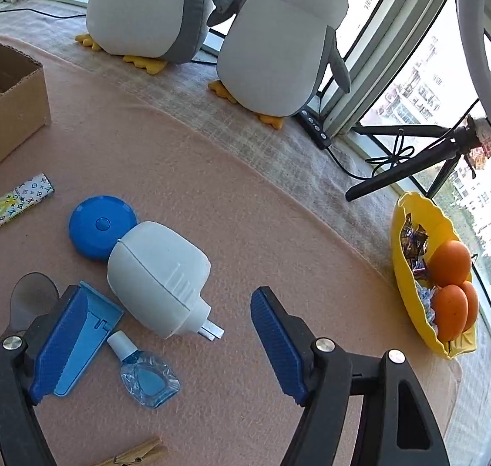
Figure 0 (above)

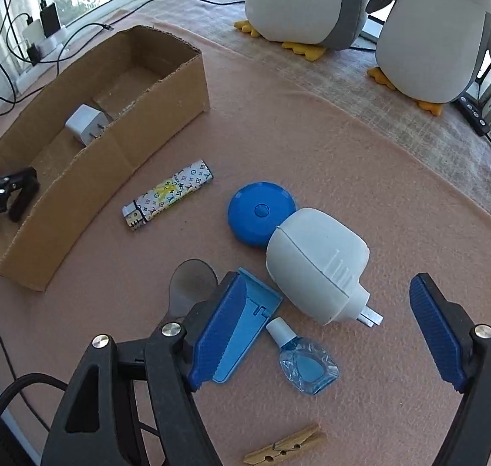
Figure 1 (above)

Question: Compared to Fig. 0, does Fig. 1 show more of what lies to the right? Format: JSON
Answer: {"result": "no"}

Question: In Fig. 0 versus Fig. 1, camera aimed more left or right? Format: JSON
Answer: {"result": "right"}

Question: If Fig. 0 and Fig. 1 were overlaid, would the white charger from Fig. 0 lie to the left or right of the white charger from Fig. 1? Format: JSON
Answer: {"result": "left"}

